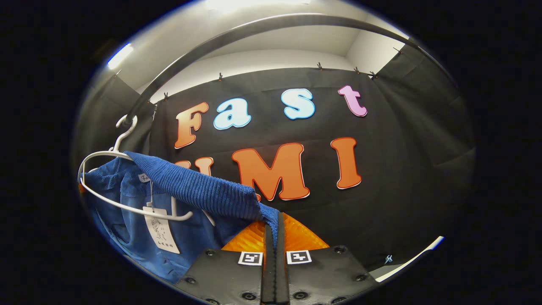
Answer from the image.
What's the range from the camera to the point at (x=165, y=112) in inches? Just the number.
33.6
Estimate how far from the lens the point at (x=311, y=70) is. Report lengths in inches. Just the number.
32.6
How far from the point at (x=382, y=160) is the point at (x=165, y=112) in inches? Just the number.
66.0
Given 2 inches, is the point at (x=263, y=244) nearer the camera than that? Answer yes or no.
No.
